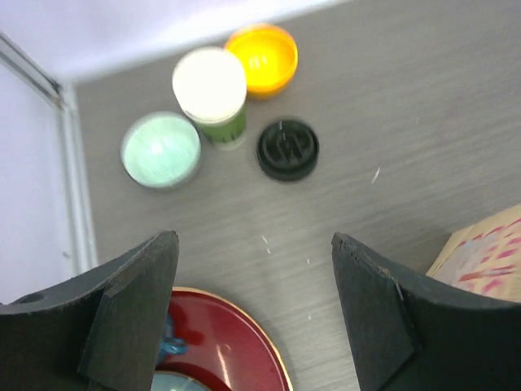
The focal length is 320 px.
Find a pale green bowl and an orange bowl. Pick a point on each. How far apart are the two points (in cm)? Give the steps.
Pale green bowl: at (161, 144), depth ≈ 46.8 cm
Orange bowl: at (264, 48), depth ≈ 49.9 cm
Gap across the image ≈ 21.8 cm
Depth gap = 49.9 - 46.8 = 3.1 cm
Distance = √(gap across the image² + depth gap²) = √(21.8² + 3.1²) = 22.0 cm
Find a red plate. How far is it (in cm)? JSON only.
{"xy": [232, 354], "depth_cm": 40.2}
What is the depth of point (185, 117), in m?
0.52
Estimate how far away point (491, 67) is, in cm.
49.8
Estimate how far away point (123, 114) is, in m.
0.53
